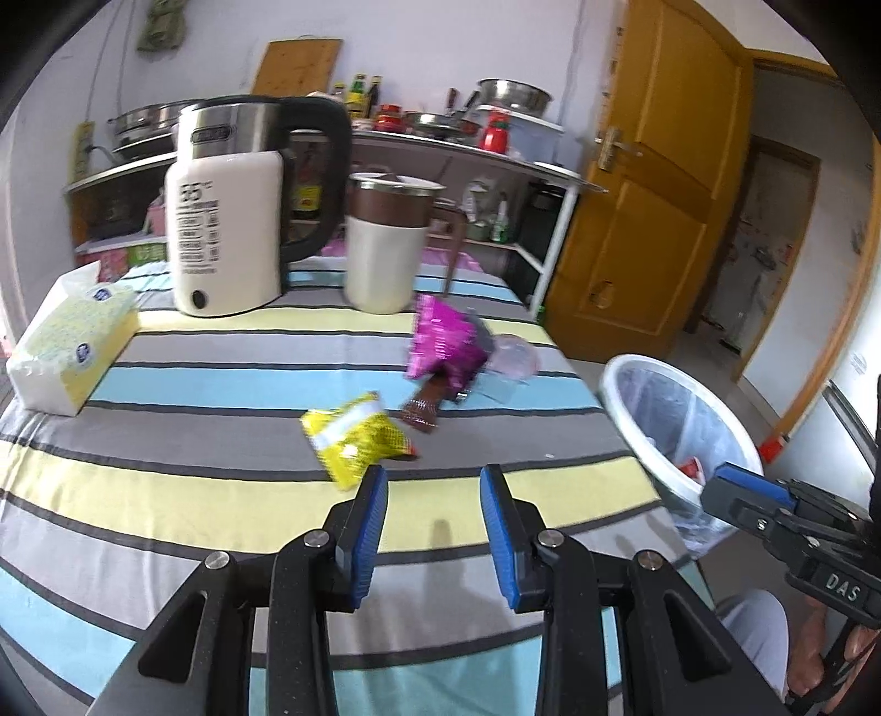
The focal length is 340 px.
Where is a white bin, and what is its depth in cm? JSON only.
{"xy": [650, 399], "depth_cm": 41.0}
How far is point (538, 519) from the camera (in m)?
0.088
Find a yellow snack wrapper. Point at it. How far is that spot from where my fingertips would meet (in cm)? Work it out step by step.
Where the fingertips would meet: pixel (436, 473), depth ≈ 13.1 cm
Yellow snack wrapper: pixel (353, 436), depth ≈ 18.0 cm
Forward = object depth − fingertip depth = 18.0 − 13.1 = 4.9 cm
Right of the fingertips ≈ -4.5 cm
Down from the fingertips ≈ -0.7 cm
Distance = √(forward² + right² + down²) = √(4.9² + (-4.5)² + (-0.7)²) = 6.7 cm
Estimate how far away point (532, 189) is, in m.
1.181
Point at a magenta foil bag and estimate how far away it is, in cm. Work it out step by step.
Pixel: (445, 344)
Opposite edges: (429, 374), (460, 313)
Size in the image = √((460 − 429)² + (374 − 313)²) = 68 px
Real size ≈ 4.9 cm
Distance from the camera = focal length × real size ÷ size in the image = 340 × 4.9 ÷ 68 = 24.5 cm
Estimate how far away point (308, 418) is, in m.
0.192
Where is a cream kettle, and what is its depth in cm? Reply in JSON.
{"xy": [230, 177], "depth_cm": 21.3}
